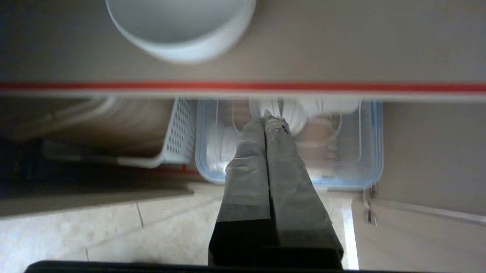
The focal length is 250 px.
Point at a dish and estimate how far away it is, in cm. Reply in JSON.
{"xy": [178, 26], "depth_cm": 21.3}
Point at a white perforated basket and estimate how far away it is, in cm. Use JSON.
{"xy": [178, 132], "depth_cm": 51.3}
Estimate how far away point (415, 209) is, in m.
0.326
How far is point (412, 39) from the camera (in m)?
0.217
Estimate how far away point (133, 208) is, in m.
0.734
